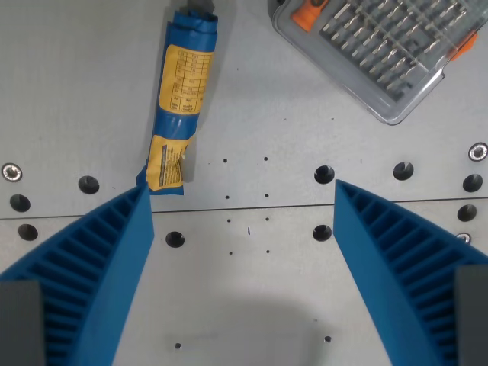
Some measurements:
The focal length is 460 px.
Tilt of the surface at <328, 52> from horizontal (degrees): 16
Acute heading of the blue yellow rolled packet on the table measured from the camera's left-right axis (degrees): 76
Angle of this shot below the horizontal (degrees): 64
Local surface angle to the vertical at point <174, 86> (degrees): 66
